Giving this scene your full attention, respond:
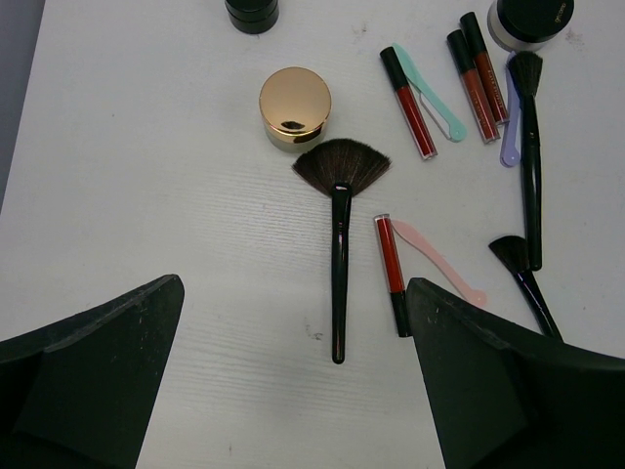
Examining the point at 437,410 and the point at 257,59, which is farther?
the point at 257,59

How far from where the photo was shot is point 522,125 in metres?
0.33

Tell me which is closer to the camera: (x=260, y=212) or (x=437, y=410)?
(x=437, y=410)

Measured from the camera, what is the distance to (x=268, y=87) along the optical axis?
287mm

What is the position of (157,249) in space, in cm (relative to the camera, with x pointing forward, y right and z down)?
(32.2, -12.7, 0.7)

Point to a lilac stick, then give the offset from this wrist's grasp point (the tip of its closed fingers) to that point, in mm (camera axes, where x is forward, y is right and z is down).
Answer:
[510,128], offset (182, 182, -116)

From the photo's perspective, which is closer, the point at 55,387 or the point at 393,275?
the point at 55,387

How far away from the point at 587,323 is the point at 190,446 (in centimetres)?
35.0

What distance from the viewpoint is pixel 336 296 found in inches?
12.32

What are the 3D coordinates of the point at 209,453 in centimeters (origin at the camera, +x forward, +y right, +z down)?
(31.0, -8.1, 17.4)

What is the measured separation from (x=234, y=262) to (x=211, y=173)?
3.12 inches

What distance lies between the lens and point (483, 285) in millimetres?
325

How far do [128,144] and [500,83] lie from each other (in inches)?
13.13

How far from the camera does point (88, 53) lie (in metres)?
0.33

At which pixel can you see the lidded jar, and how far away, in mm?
(527, 20), 317 mm

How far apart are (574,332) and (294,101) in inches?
11.96

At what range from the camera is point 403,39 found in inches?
13.41

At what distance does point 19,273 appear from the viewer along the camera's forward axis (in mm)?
319

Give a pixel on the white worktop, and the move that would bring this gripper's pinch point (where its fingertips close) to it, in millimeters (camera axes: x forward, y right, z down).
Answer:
(138, 195), offset (176, -140, -56)

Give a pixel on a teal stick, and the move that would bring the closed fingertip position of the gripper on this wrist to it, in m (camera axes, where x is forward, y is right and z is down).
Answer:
(431, 93), offset (0.186, 0.114, -0.148)

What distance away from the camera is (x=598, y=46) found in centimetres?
34.4
